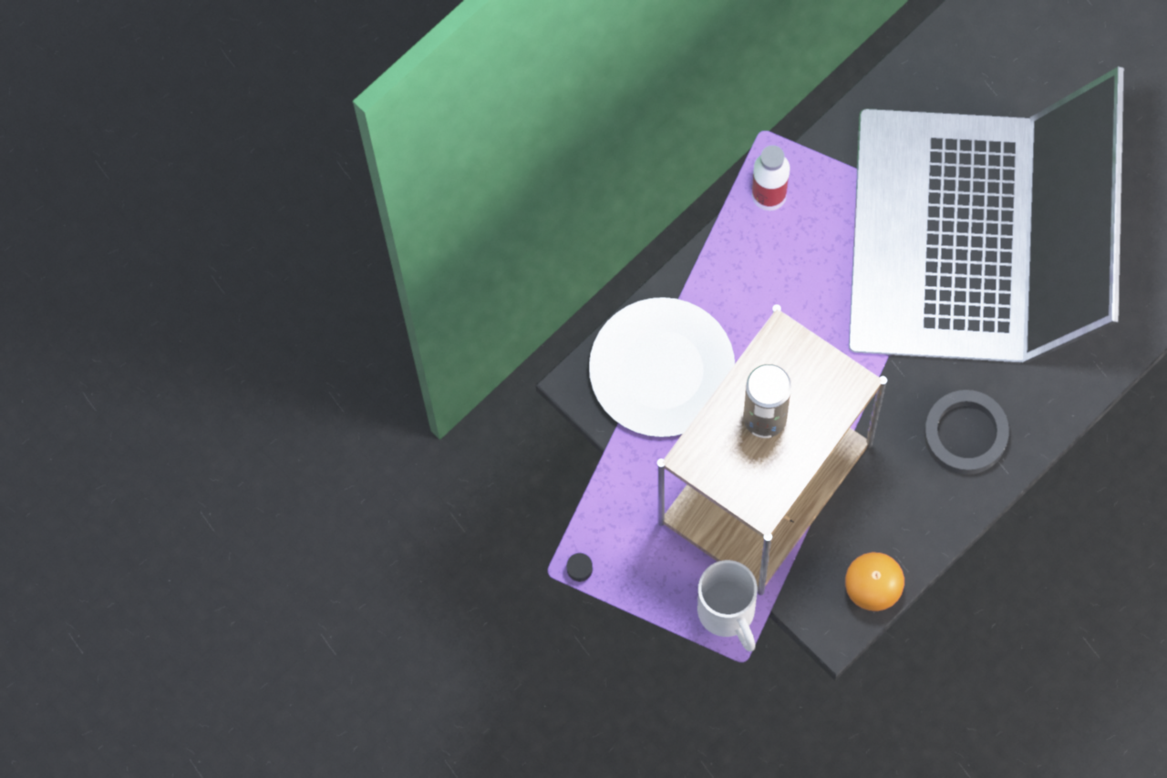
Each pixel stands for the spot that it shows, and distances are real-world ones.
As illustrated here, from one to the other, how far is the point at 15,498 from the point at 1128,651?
5.614 feet

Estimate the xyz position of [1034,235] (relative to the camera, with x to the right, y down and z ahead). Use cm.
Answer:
(58.1, -19.8, 424.1)

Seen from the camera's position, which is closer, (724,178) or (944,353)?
(944,353)

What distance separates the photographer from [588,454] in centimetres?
506.1

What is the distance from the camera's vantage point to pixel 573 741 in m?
4.930

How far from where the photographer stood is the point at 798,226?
4.283 metres

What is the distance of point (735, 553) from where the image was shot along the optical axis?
4139mm

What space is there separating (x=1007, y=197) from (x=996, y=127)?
9.8 cm

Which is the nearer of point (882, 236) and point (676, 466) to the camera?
point (676, 466)

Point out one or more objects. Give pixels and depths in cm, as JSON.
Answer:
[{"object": "bottle", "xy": [770, 179], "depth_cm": 419.0}]

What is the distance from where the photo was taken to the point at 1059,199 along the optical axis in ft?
13.776

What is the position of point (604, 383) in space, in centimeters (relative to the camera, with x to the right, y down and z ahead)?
(2.7, -0.6, 421.3)

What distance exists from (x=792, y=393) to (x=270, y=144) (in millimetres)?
1547

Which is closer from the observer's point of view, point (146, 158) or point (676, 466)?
point (676, 466)

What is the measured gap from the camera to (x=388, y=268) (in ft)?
16.918

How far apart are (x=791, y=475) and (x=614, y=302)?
1.274 meters

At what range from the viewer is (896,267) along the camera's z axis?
4.251m

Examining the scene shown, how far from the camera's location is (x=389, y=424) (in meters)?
5.082
